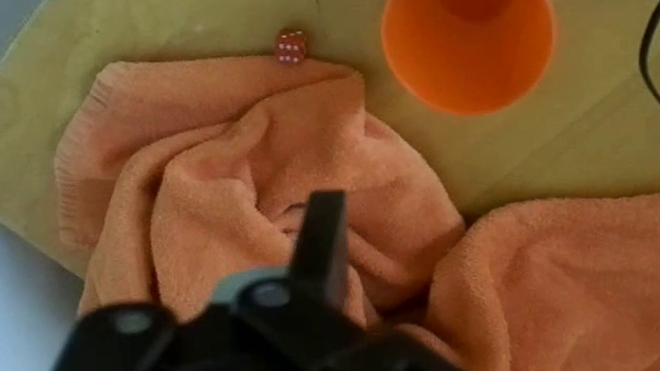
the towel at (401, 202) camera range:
0.457 metres
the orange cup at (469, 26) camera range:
0.412 metres
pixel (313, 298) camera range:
0.117 metres
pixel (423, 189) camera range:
0.457 metres
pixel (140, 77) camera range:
0.459 metres
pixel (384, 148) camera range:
0.437 metres
